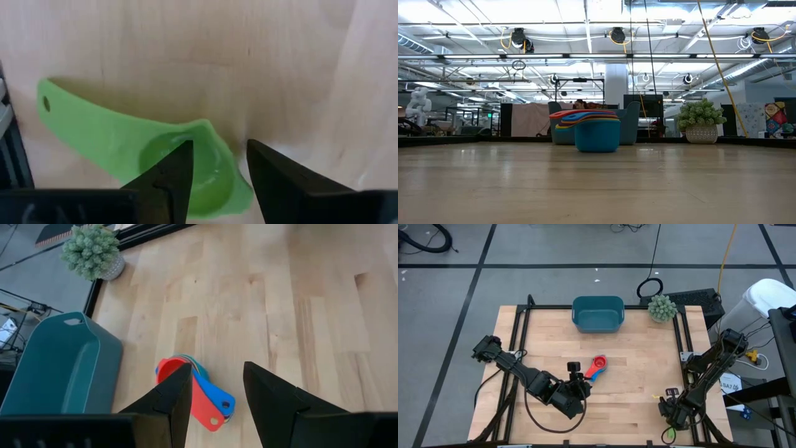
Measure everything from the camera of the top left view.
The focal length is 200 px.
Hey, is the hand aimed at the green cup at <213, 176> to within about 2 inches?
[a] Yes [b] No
[a]
